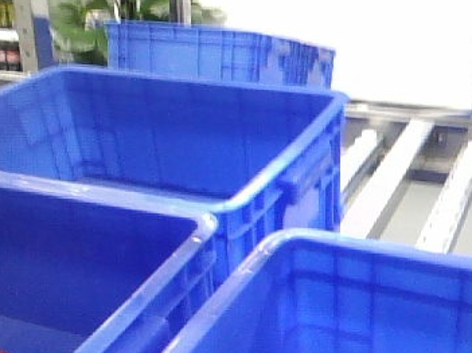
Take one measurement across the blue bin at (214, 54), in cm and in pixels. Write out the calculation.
True size: about 65.7 cm
Opposite edges: (109, 42), (332, 66)
Apparent size = sqrt((332 - 109)^2 + (66 - 42)^2) = 224 px
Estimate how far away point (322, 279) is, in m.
0.50
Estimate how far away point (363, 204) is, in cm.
85.1
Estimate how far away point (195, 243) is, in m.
0.49
